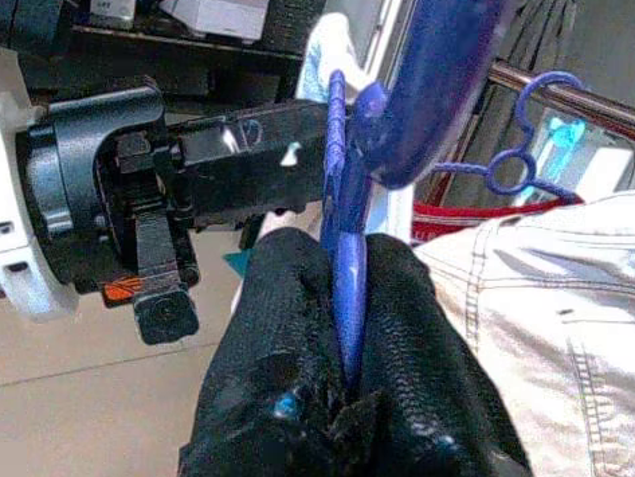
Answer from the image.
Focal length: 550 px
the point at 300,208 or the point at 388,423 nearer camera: the point at 388,423
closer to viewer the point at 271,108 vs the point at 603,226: the point at 271,108
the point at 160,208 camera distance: 6.0 inches
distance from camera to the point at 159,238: 5.7 inches
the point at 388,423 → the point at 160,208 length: 4.3 inches
